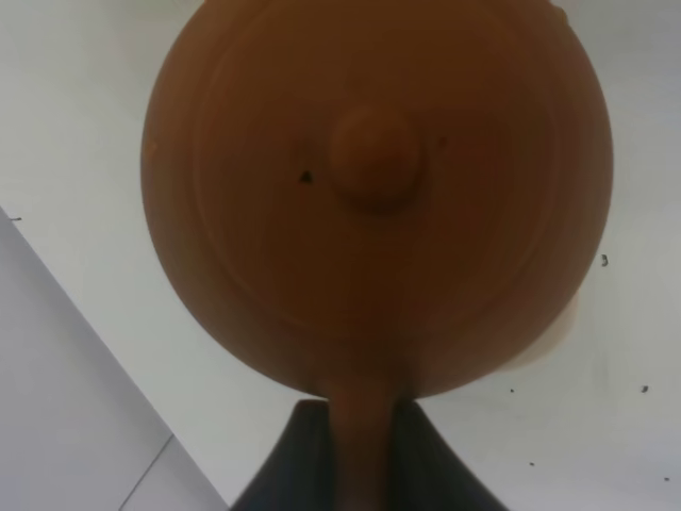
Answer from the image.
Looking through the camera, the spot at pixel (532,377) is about 295 millimeters away.
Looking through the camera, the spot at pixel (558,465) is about 328 millimeters away.
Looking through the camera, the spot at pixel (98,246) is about 355 millimeters away.
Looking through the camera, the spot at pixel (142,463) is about 465 millimeters away.
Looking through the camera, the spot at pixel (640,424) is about 290 millimeters away.
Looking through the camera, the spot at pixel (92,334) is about 413 millimeters away.
